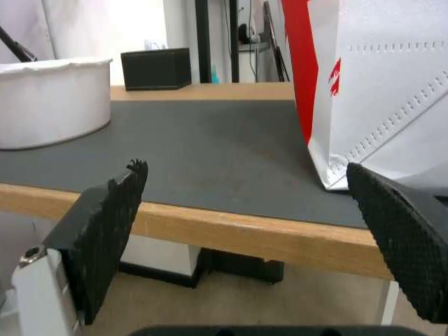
Of the surface at (292,318) and the table at (248,234), the shallower in depth is the table at (248,234).
In this image, the depth of the surface at (73,266) is roughly 7.4 cm.
The range from the camera to the surface at (251,155) is 33.4 cm.
